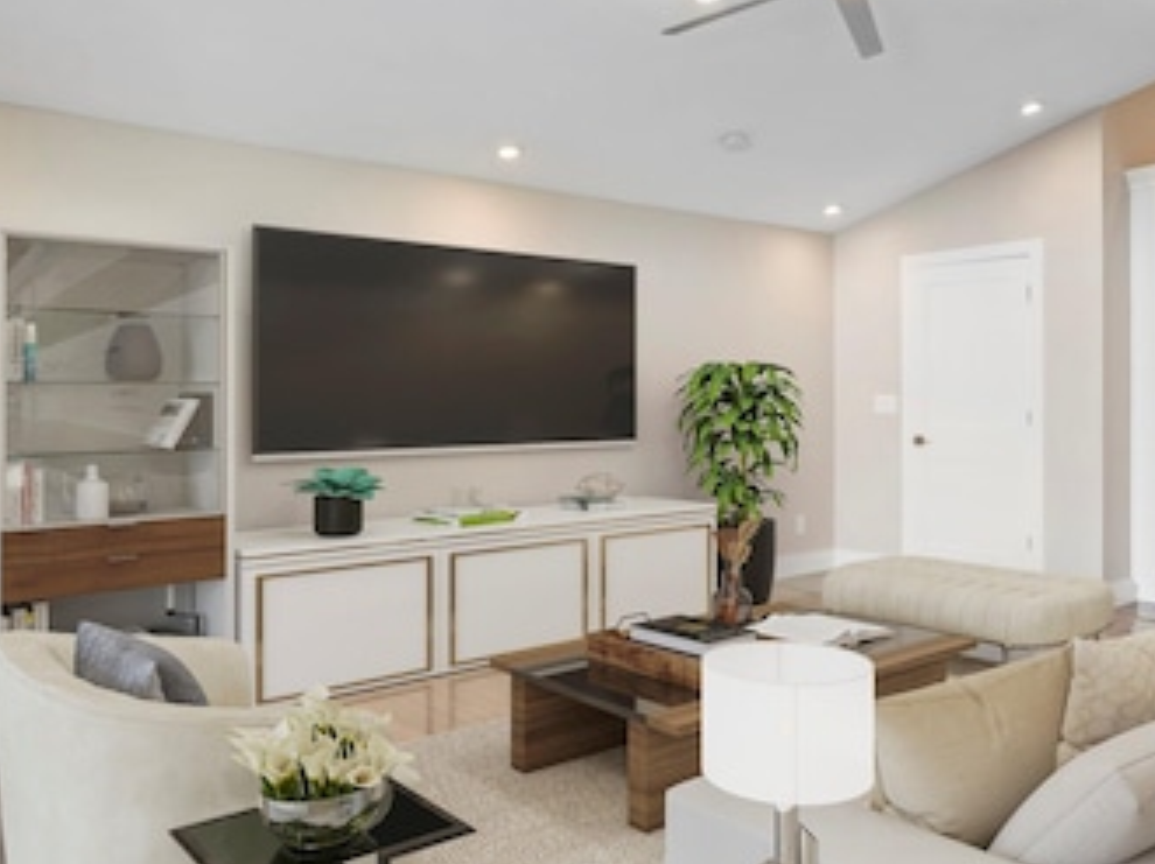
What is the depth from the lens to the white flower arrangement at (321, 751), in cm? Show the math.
Edge pixels: (235, 753), (408, 754)
Physical size across the view ≈ 29.9 cm
Size in pixels = √((408 − 235)² + (754 − 753)²) = 173 px
Focal length ≈ 1090 px
Distance from the camera = focal length × physical size ÷ size in pixels = 1090 × 29.9 ÷ 173 = 188.4 cm
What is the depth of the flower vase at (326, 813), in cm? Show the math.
Edge pixels: (259, 810), (393, 799)
Physical size across the view ≈ 23.2 cm
Size in pixels = √((393 − 259)² + (810 − 799)²) = 134 px
Distance from the camera = focal length × physical size ÷ size in pixels = 1090 × 23.2 ÷ 134 = 188.7 cm
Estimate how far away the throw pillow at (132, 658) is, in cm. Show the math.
Edge pixels: (72, 656), (206, 692)
Physical size across the view ≈ 31.3 cm
Size in pixels = √((206 − 72)² + (692 − 656)²) = 139 px
Distance from the camera = focal length × physical size ÷ size in pixels = 1090 × 31.3 ÷ 139 = 245.4 cm
